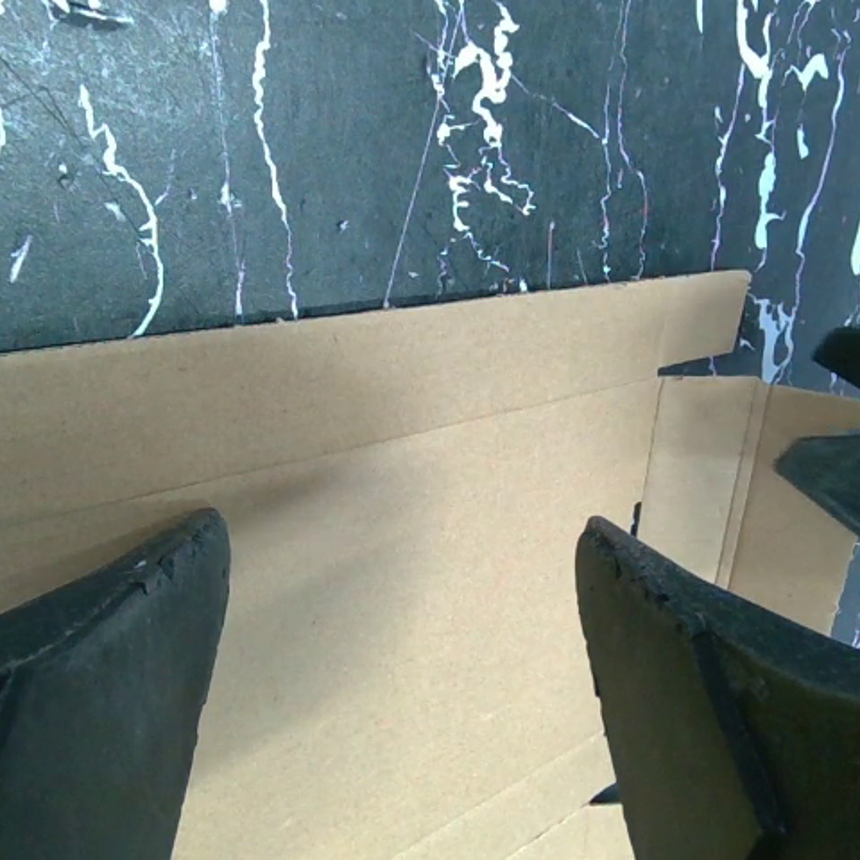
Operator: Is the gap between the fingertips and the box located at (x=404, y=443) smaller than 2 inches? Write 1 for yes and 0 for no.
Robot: 1
